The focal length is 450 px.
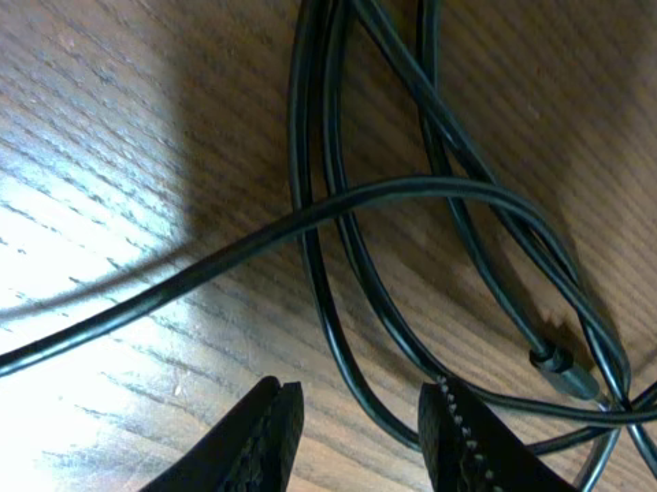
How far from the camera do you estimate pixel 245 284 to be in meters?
0.11

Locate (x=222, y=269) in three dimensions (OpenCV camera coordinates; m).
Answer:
(-0.023, 0.005, 0.100)

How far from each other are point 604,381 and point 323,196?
4.89 inches

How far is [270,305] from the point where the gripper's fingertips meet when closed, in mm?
33

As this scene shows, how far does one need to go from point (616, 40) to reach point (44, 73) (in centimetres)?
12.7

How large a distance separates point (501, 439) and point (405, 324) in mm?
55

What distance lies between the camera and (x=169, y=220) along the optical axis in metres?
0.10

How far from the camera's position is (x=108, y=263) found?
10.0 centimetres

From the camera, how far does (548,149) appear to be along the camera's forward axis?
0.11m

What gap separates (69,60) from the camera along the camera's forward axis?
84mm

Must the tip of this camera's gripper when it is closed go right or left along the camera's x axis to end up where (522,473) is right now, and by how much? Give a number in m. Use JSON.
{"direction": "right", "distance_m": 0.019}

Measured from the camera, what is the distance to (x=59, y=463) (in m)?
0.12

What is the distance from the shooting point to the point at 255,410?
7.5 cm

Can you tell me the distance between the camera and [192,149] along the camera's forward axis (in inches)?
3.72

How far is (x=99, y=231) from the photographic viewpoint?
9.7cm

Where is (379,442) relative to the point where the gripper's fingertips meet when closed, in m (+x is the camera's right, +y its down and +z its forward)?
(0.010, 0.027, 0.042)

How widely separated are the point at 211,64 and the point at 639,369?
0.566 ft

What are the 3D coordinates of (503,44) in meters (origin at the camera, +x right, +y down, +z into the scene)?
(0.040, -0.047, 0.099)

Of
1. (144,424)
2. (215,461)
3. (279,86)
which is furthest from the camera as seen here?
(144,424)

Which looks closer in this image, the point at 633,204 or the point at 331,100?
the point at 331,100

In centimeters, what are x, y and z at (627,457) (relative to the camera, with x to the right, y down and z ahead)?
(12.4, 8.8, 17.3)

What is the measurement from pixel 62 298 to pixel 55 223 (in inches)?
0.68

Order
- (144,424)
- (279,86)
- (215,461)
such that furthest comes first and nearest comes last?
1. (144,424)
2. (279,86)
3. (215,461)

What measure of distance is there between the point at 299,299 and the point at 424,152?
0.157 ft

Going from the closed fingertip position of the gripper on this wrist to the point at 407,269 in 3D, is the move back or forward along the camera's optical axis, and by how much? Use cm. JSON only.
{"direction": "forward", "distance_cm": 2.1}

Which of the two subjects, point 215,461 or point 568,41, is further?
point 568,41

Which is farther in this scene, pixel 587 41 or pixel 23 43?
pixel 587 41
